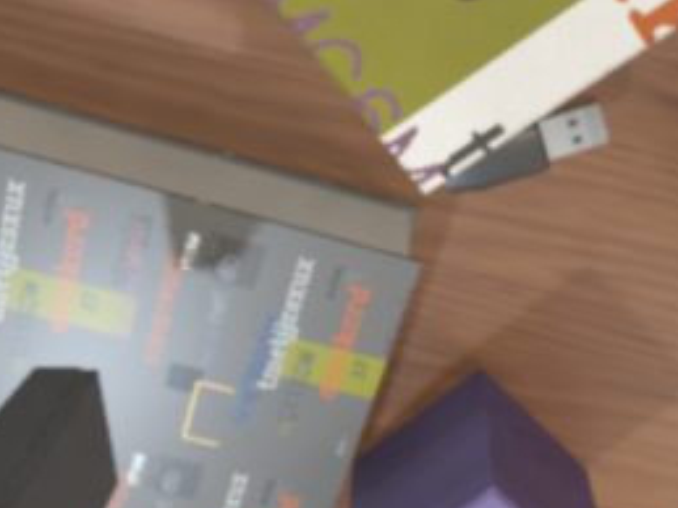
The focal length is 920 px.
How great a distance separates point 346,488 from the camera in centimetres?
22.3

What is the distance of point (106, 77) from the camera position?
0.178m

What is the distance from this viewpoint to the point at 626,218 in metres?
0.184

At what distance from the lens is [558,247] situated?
188mm

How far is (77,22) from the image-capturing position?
174mm

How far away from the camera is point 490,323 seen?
198 mm

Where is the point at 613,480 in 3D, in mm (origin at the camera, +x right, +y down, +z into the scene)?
(65, 53, 217)

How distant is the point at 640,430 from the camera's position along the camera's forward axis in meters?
0.209

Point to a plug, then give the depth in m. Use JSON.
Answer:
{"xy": [535, 147], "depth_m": 0.165}

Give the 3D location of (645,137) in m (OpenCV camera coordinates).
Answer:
(0.061, -0.023, 0.175)

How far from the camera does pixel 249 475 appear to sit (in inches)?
7.55
